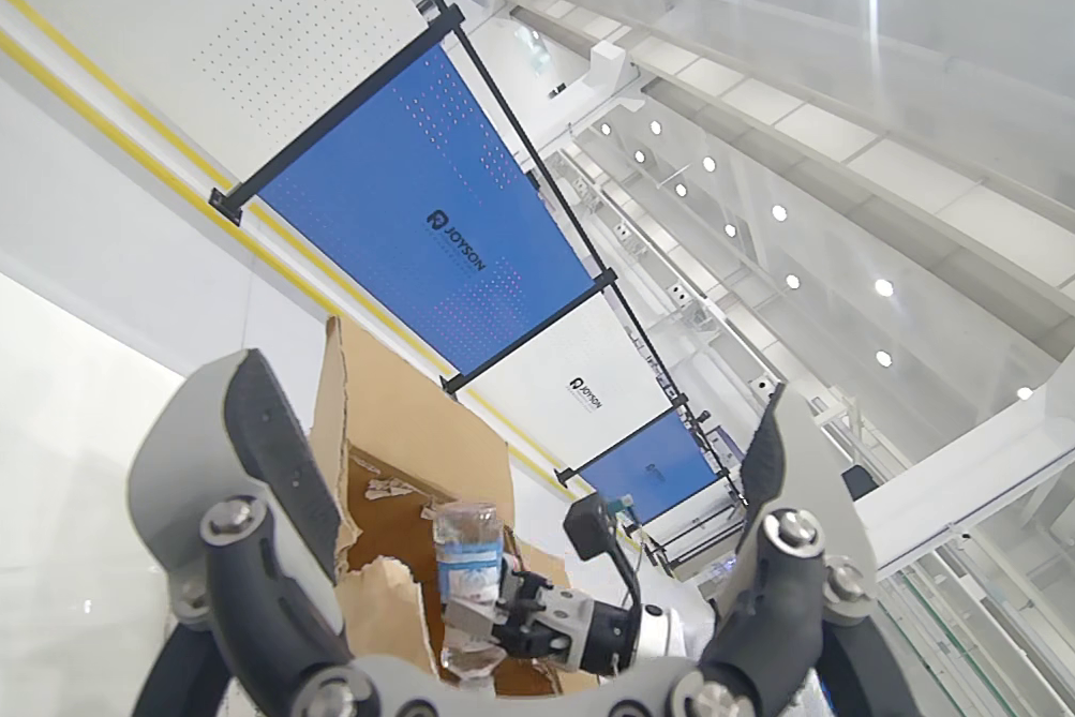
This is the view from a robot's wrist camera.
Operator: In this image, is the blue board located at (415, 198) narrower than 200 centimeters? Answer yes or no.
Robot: Yes.
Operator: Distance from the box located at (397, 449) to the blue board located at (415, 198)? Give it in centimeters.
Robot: Roughly 194.9 centimeters.
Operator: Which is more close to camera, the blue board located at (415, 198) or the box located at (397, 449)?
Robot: The box.
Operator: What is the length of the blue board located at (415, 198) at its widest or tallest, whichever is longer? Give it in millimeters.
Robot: Roughly 1392 millimeters.
